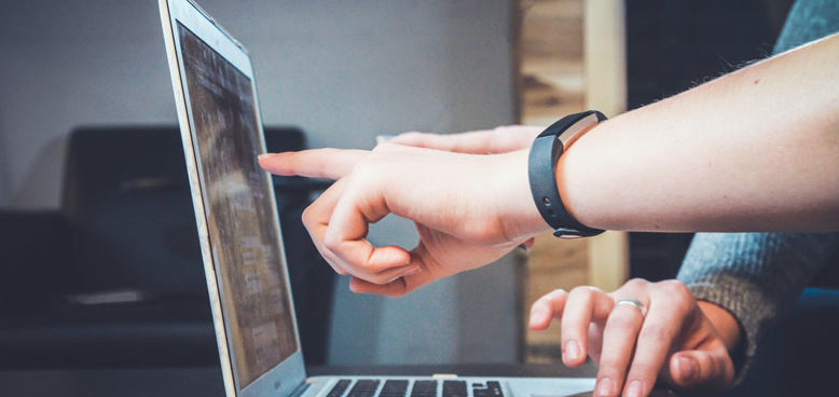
From one end to the other, the black fitness tracker is roughly 6cm.
